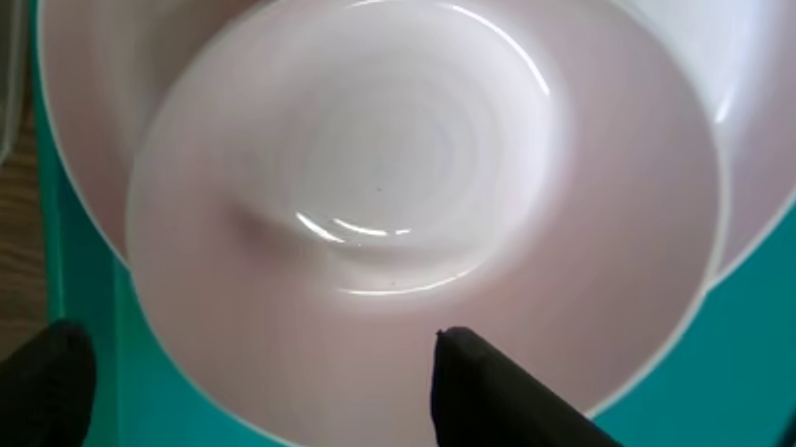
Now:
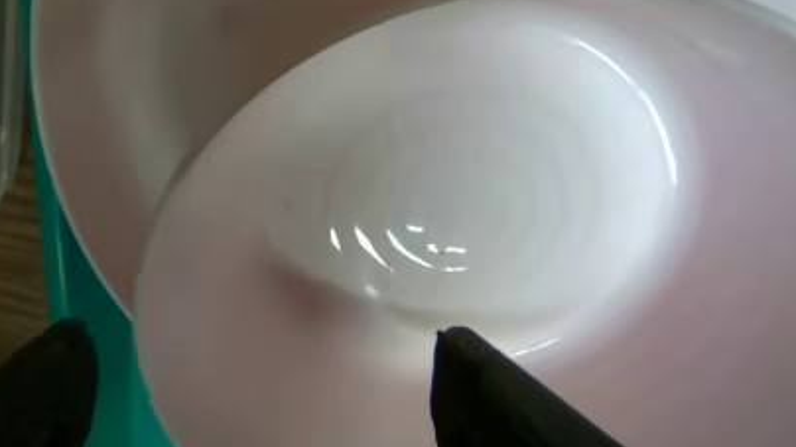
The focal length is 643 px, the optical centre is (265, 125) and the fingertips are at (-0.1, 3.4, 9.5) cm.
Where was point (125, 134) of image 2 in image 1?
[111, 99]
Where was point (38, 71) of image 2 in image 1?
[43, 47]
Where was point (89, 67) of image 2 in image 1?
[83, 43]
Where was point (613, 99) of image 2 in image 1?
[505, 62]
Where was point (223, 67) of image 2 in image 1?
[190, 43]
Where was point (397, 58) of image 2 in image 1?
[327, 32]
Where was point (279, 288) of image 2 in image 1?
[241, 229]
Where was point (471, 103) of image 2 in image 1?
[388, 67]
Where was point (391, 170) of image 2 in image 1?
[326, 125]
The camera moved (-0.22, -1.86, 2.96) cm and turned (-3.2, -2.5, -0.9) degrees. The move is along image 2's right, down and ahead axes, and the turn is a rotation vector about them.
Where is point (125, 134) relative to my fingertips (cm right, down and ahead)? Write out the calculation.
Same point in image 1: (111, 99)
Lens distortion: small
Corrected for the turn = (111, 99) rotated by (3.2, 2.5, 0.9) degrees = (141, 61)
Shift in y = 61 - 134 = -73 px
Pixels from centre = 61 - 125 = -64 px
Depth = (focal length × move down - pixels from centre × move ahead) / shift = (643 × (-1.86) - (-64) × 2.96) / (-73) = (-1195.98 - (-189.44)) / (-73) = -1006.54 / (-73) = 13.8 cm
Right of the camera = (x - centre x) × depth / focal length = (125 - 265) × 13.8 / 643 = -3.0 cm
Down from the camera = (y - centre y) × depth / focal length = (134 - 125) × 13.8 / 643 = 0.2 cm
Offset = (right, down, depth) - fingertips = (-3.0, 0.2, 13.8) - (-0.1, 3.4, 9.5) = (-2.9, -3.2, 4.3) cm
Would closing now pinch that exact spot? no
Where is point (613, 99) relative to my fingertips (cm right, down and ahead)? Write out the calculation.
Same point in image 1: (505, 62)
Lens distortion: small
Corrected for the turn = (505, 62) rotated by (3.2, 2.5, 0.9) degrees = (541, 28)
Shift in x = 541 - 613 = -72 px
Pixels from centre = 541 - 265 = 276 px
Depth = (focal length × move right - pixels from centre × move ahead) / shift = (643 × (-0.22) - 276 × 2.96) / (-72) = (-141.46 - 816.96) / (-72) = -958.42 / (-72) = 13.3 cm
Right of the camera = (x - centre x) × depth / focal length = (613 - 265) × 13.3 / 643 = 7.2 cm
Down from the camera = (y - centre y) × depth / focal length = (99 - 125) × 13.3 / 643 = -0.5 cm
Offset = (right, down, depth) - fingertips = (7.2, -0.5, 13.3) - (-0.1, 3.4, 9.5) = (7.3, -3.9, 3.8) cm
Would closing now pinch that exact spot? no
